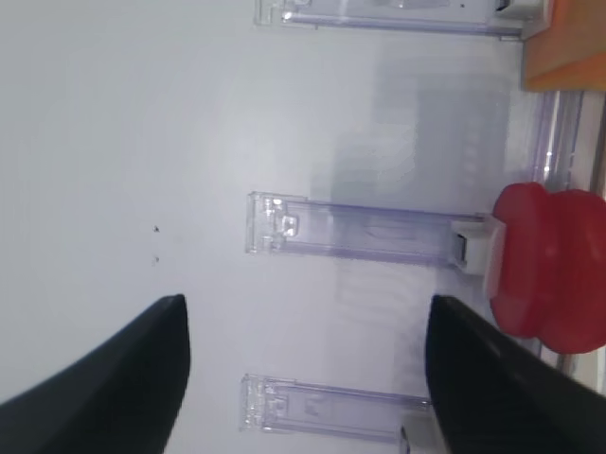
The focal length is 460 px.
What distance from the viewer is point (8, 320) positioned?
13.17 inches

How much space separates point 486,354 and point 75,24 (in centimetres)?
30.9

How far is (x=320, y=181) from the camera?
0.969ft

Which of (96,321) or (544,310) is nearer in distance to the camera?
(544,310)

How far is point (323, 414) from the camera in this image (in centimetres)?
32.2

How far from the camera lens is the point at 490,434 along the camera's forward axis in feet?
0.28

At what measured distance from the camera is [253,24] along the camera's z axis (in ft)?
0.93

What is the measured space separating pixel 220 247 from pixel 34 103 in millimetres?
153

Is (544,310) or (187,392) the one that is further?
(187,392)

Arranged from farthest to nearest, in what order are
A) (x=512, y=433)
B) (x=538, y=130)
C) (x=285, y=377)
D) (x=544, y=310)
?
1. (x=285, y=377)
2. (x=538, y=130)
3. (x=544, y=310)
4. (x=512, y=433)

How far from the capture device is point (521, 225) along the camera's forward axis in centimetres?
22.7

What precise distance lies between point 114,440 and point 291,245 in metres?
0.23

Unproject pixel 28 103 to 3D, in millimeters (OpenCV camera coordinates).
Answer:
(-180, -67, 306)

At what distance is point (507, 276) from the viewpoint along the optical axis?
0.770ft

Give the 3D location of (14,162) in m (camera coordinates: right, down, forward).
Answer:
(-0.194, -0.029, 0.314)

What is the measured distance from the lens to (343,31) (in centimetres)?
27.9

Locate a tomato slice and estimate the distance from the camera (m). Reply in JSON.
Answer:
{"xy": [547, 274], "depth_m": 0.210}

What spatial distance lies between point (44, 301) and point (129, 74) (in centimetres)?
17.0
